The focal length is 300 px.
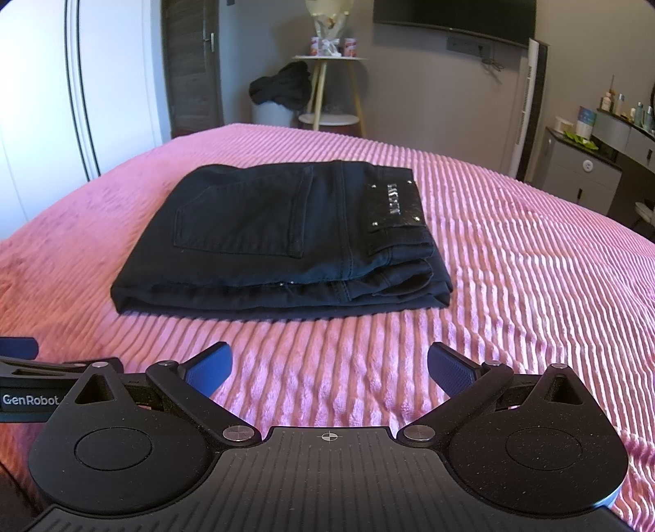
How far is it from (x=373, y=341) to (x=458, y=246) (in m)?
0.163

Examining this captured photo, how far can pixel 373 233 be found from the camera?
0.826 ft

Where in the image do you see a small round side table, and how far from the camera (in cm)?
(331, 58), 139.2 cm

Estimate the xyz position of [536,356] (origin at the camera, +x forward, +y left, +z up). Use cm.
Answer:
(19.3, -16.1, -6.5)

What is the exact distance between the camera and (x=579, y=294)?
0.250 m

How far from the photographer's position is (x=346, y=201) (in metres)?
0.289

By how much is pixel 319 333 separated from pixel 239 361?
6.1cm

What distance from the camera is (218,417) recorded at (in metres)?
0.062

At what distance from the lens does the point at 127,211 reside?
34.6cm

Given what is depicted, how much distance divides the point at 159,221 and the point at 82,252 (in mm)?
126

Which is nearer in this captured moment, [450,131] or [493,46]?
[493,46]

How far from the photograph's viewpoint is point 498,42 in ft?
3.984

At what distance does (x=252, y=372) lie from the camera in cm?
18.6

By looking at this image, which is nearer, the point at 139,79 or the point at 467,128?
the point at 139,79

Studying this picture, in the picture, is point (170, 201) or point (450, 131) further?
point (450, 131)

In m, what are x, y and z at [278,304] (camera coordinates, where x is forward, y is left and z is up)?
(0.220, 0.040, -0.022)

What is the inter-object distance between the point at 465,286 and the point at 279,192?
0.201 metres

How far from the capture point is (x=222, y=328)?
21.2cm
